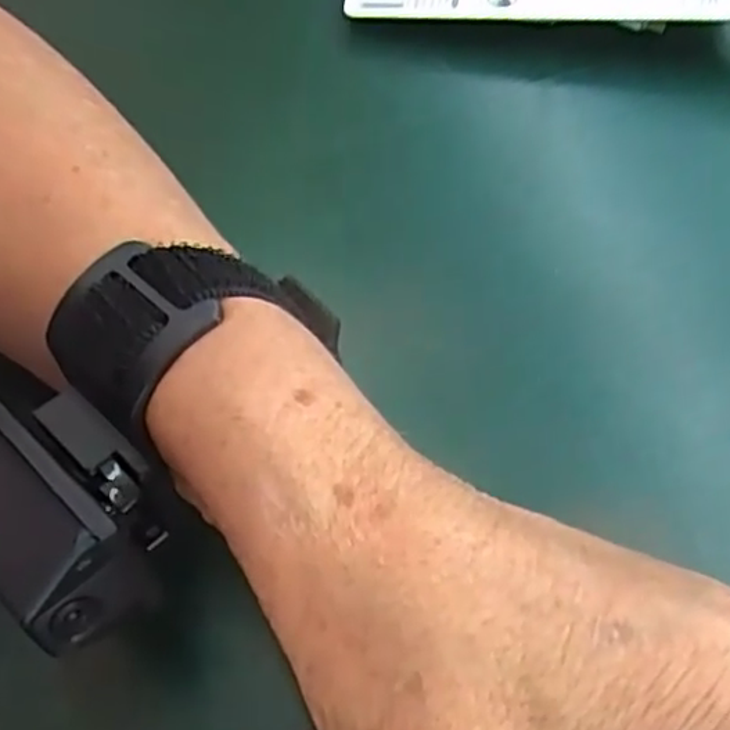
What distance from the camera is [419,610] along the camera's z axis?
0.147 metres

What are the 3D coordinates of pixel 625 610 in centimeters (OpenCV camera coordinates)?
(4.8, 4.6, 14.8)

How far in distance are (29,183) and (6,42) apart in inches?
2.09

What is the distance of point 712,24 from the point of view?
0.297 metres

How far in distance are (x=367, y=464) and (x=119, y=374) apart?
2.31 inches

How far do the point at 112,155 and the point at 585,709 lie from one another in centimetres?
17.6

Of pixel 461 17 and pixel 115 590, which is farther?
pixel 461 17

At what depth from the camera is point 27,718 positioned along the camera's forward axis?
228 millimetres

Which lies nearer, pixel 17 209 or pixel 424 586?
pixel 424 586

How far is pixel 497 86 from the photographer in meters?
0.328

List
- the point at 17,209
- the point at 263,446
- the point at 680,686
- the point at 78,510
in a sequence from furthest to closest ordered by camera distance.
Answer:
1. the point at 17,209
2. the point at 78,510
3. the point at 263,446
4. the point at 680,686

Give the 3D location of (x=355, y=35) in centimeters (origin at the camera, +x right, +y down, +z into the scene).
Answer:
(-0.3, -13.4, 34.4)

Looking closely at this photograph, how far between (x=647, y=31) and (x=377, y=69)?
4.16 inches

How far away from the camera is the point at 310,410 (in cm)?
17.3

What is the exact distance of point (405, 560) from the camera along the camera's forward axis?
0.152m

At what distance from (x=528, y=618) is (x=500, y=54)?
247mm

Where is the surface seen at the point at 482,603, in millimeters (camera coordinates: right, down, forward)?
(22, 43, 147)

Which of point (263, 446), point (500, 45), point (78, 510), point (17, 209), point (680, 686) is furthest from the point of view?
point (500, 45)

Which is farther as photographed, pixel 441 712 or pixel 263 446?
pixel 263 446

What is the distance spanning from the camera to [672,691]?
0.140 metres

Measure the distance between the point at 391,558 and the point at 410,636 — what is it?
0.015m

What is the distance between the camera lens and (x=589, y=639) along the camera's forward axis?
145 millimetres

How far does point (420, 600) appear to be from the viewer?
148 mm
